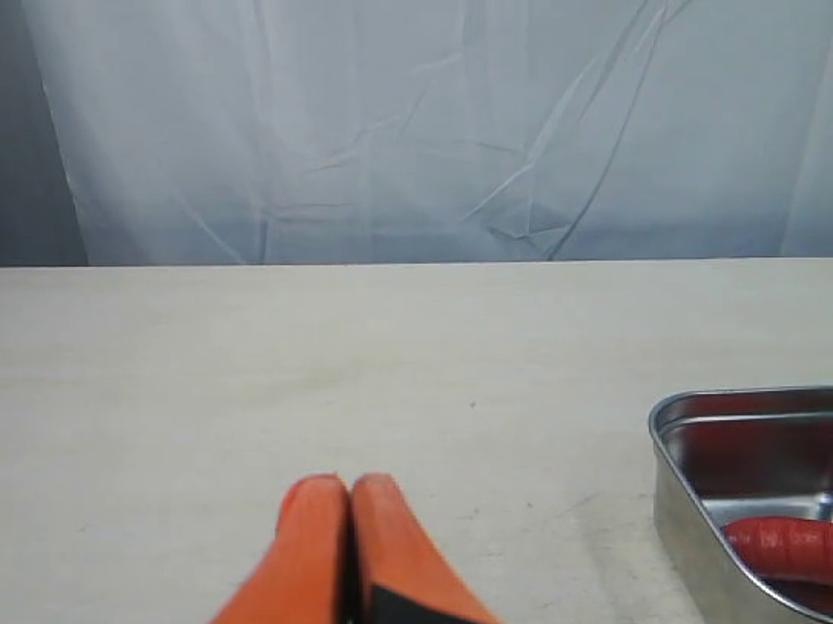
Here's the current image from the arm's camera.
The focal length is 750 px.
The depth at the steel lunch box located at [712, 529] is 293 mm.
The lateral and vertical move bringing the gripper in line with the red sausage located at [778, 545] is 197 mm to the right and 139 mm down.
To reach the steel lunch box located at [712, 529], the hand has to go right.
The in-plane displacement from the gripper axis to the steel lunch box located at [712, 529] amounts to 142 mm to the right and 102 mm down.
